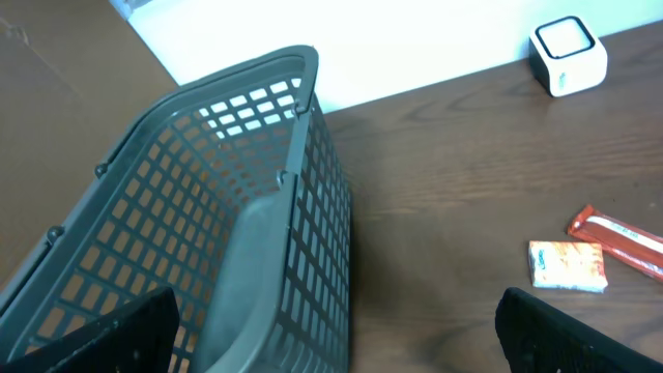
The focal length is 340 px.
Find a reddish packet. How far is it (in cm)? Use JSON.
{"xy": [632, 245], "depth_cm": 38.1}
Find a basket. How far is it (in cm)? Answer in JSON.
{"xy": [208, 217], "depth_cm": 57.7}
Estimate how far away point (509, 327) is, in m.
0.089
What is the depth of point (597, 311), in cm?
36.9
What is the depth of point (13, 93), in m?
0.471
